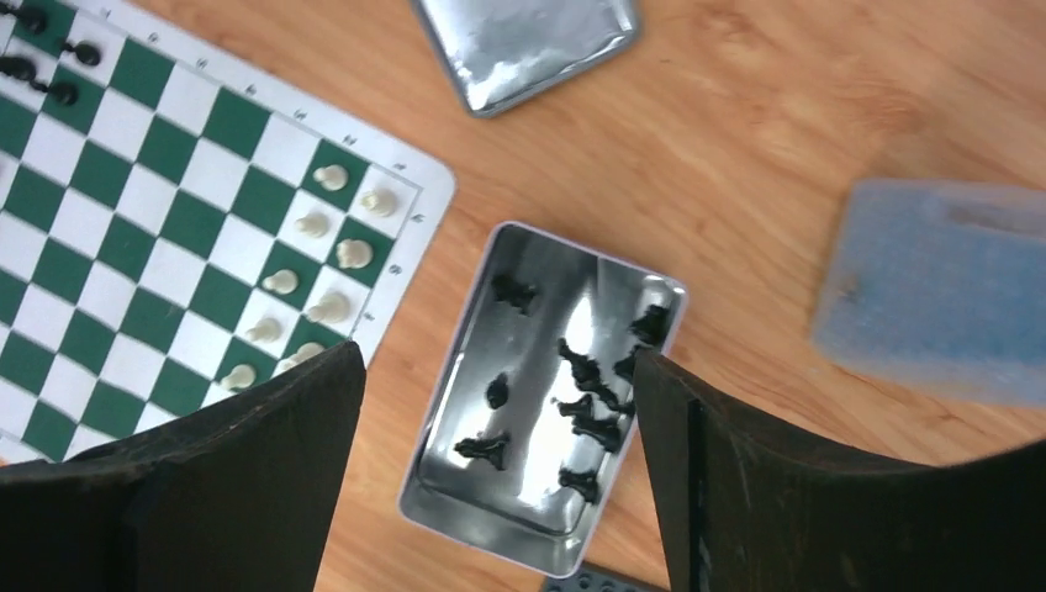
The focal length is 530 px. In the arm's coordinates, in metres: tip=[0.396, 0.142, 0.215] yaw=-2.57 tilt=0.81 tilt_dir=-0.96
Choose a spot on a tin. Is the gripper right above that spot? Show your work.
Tin: pixel (438, 413)
Going straight down, the gripper lands at: (523, 301)
Error right in the picture ~ -0.059 m
Error up in the picture ~ -0.076 m
Picture right, in the arm's axes = (cos(yaw), sin(yaw)) = (cos(-2.57), sin(-2.57)) = (-0.841, -0.541)
Picture up, in the arm's axes = (-sin(yaw), cos(yaw)) = (0.541, -0.841)
Move = error right * picture right + error up * picture up = -0.059 * (-0.841, -0.541) + (-0.076) * (0.541, -0.841) = (0.009, 0.096) m
Goal = tip + move = (0.396, 0.142) + (0.009, 0.096) = (0.405, 0.238) m
Length of the move = sqrt(0.009**2 + 0.096**2) = 0.096 m
Lined up (within 0.02 m)? 0.096 >= 0.02, so no
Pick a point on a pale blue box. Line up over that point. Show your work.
Pale blue box: pixel (943, 290)
Going straight down, the gripper lands at: (523, 301)
Error right in the picture ~ 0.191 m
Error up in the picture ~ 0.013 m
Picture right, in the arm's axes = (cos(yaw), sin(yaw)) = (cos(-2.57), sin(-2.57)) = (-0.841, -0.541)
Picture up, in the arm's axes = (-sin(yaw), cos(yaw)) = (0.541, -0.841)
Move = error right * picture right + error up * picture up = 0.191 * (-0.841, -0.541) + 0.013 * (0.541, -0.841) = (-0.154, -0.114) m
Goal = tip + move = (0.396, 0.142) + (-0.154, -0.114) = (0.242, 0.028) m
Length of the move = sqrt((-0.154)**2 + (-0.114)**2) = 0.192 m
Lined up already (within 0.02 m)? 0.192 >= 0.02, so no
